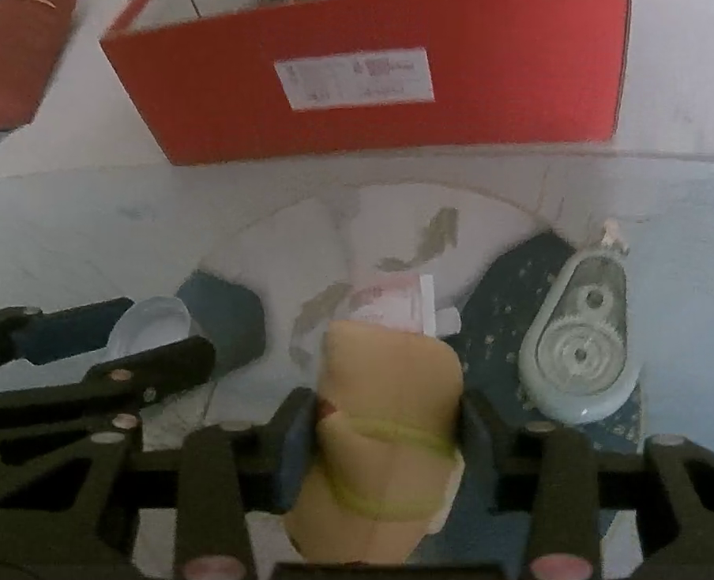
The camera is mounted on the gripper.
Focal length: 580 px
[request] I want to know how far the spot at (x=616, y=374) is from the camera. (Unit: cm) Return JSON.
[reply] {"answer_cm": 22.1}
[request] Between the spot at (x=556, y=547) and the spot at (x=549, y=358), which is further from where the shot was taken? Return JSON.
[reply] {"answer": "spot at (x=549, y=358)"}
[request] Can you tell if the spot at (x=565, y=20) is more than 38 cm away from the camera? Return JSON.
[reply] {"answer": false}
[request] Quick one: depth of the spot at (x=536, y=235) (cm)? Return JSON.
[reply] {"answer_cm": 28.3}
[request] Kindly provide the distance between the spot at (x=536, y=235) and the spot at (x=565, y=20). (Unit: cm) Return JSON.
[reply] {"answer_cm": 10.6}
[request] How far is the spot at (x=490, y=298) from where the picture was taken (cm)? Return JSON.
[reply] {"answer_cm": 27.1}
